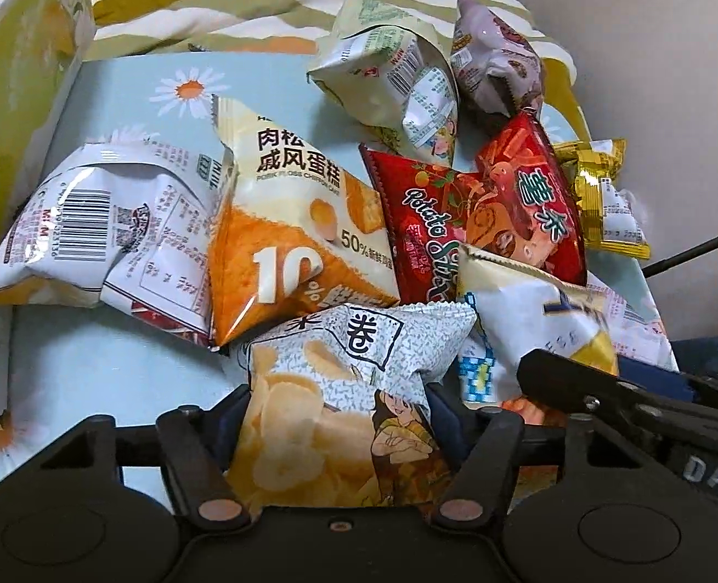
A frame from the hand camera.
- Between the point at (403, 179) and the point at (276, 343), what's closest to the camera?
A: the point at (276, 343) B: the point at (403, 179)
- A
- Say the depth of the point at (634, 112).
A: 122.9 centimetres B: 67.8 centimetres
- B
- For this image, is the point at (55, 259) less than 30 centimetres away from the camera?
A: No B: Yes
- B
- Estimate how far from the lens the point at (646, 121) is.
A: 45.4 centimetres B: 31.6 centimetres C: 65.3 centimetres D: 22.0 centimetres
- C
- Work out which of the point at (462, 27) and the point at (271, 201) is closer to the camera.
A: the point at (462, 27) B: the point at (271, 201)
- B
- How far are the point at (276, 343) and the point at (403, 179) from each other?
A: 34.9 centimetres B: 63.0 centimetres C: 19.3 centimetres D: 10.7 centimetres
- D
